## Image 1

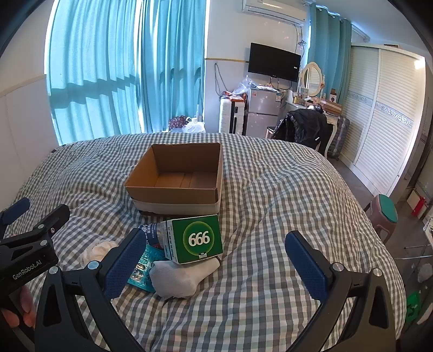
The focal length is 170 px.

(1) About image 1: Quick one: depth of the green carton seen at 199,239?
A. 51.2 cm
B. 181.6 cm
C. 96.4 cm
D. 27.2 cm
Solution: D.
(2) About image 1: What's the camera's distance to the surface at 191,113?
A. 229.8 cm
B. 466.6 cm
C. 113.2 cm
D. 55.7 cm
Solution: A.
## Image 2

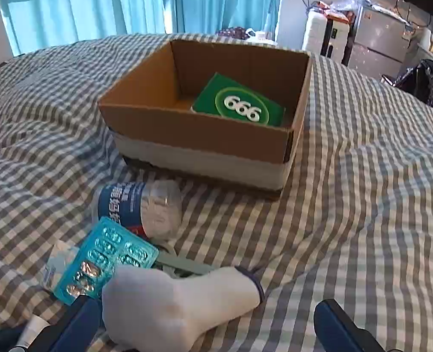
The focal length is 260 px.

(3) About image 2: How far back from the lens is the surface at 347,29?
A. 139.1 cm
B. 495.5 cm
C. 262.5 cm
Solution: A.
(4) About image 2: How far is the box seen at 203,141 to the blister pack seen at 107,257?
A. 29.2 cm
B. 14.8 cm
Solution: B.
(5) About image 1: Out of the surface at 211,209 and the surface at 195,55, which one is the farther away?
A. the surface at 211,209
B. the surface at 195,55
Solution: B.
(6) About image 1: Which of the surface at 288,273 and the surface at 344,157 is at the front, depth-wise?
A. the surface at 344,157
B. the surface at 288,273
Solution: B.
